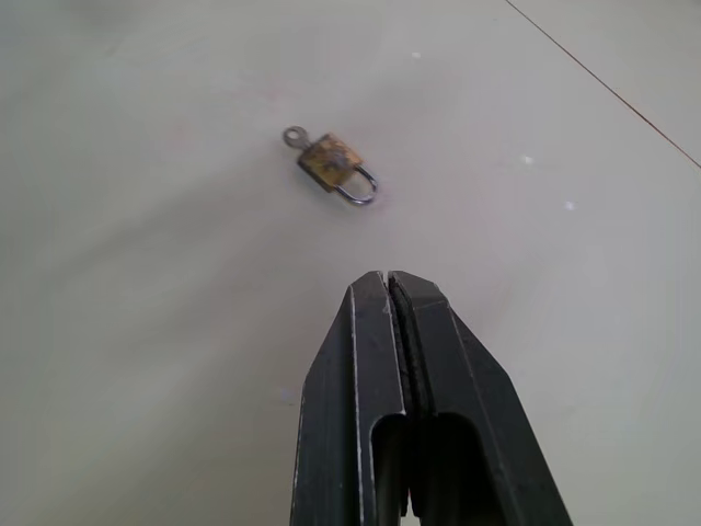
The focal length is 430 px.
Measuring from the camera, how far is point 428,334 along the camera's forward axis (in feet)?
0.225

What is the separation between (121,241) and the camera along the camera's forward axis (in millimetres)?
178

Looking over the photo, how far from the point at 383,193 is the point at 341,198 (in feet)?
0.073

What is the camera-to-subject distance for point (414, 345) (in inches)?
2.70

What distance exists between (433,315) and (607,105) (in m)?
0.259

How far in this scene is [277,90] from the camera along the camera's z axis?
222 millimetres

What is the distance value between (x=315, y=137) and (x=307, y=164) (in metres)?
0.020

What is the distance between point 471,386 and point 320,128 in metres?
0.182

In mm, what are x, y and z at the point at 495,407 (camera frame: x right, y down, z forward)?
(21, 20, 60)

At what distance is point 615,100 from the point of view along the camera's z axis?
26.5 centimetres

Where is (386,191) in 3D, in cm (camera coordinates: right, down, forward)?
(2.0, -3.5, 21.4)

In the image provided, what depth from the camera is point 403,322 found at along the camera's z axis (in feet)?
0.243

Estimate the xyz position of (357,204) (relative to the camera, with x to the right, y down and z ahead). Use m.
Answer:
(0.006, -0.027, 0.207)

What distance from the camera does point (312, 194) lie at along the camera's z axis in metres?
0.203

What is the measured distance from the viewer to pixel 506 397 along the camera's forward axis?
62 millimetres

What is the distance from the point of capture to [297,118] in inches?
8.59
